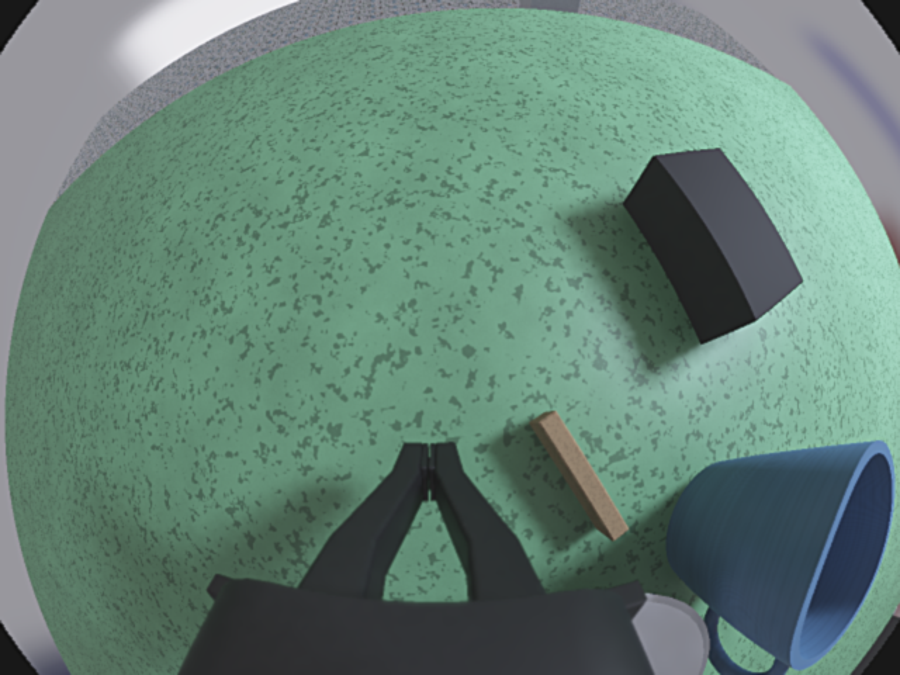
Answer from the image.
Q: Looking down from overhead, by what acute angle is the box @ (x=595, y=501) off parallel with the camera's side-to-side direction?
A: 58 degrees
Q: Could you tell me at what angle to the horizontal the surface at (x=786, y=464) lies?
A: 86 degrees
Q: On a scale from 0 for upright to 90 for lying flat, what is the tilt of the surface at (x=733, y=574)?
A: 3 degrees
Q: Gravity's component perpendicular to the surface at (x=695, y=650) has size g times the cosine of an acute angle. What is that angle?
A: 69 degrees
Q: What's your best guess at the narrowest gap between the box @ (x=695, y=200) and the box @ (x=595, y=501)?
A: 104 millimeters
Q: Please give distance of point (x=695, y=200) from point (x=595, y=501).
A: 156 millimeters
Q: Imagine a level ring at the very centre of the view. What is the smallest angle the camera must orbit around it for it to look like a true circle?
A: 15 degrees
